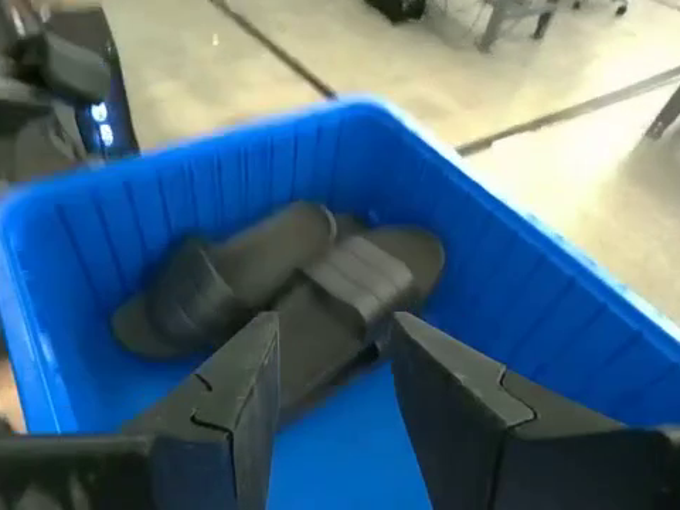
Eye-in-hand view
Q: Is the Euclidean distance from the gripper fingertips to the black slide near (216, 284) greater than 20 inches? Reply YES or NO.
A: NO
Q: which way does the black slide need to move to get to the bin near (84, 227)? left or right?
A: left
